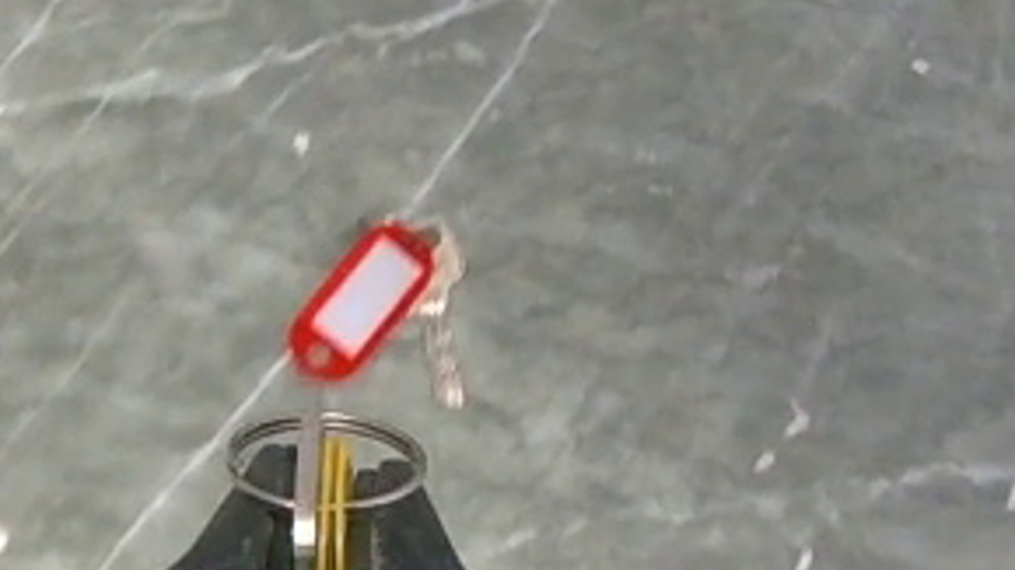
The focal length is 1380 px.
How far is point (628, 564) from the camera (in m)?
0.39
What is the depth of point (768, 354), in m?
0.40
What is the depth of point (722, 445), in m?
0.40
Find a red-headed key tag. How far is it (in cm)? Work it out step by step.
Pixel: (376, 288)
Opposite edges: (302, 373), (418, 236)
Span in the image = √((418 - 302)² + (373 - 236)²) = 180 px
True span ≈ 4.8 cm
Distance from the camera = focal length × true span / span in the image = 1380 × 4.8 / 180 = 36.8 cm
